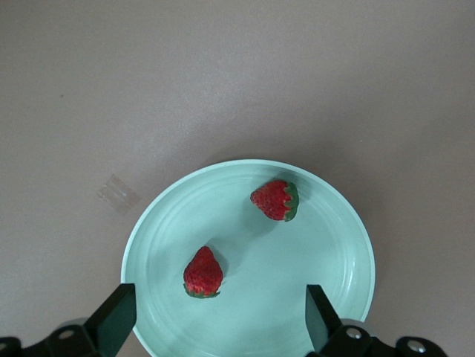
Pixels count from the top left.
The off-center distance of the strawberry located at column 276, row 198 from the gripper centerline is 3.7 cm right.
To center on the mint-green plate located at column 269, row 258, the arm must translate right.
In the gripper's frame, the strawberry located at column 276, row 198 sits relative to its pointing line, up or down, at 4.6 cm up.
